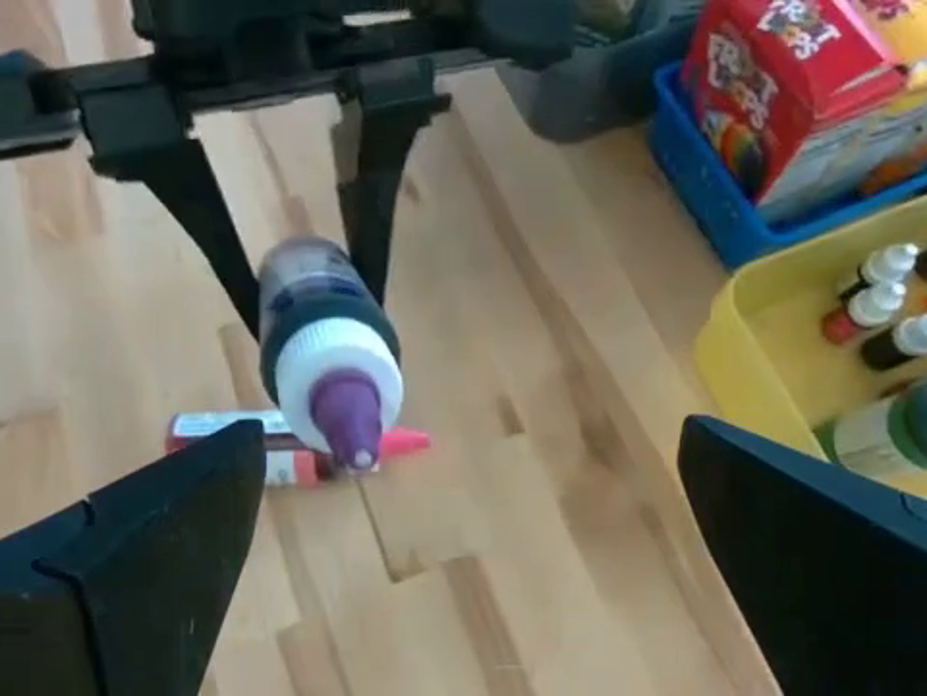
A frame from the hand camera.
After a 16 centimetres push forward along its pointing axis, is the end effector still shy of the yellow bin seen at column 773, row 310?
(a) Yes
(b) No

(a) Yes

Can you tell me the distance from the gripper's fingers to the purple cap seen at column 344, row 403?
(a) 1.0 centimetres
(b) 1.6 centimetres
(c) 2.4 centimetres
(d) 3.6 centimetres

(d) 3.6 centimetres

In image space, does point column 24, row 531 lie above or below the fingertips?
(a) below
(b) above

(a) below

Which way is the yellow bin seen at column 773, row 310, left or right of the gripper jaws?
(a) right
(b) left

(a) right

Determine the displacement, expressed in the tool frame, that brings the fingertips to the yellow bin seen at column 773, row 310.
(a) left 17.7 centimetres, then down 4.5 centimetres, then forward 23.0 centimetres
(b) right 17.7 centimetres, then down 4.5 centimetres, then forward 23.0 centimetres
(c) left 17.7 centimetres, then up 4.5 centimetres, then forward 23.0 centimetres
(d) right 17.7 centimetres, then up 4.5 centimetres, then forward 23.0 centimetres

(b) right 17.7 centimetres, then down 4.5 centimetres, then forward 23.0 centimetres

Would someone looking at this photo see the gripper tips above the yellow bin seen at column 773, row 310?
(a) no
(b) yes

(a) no

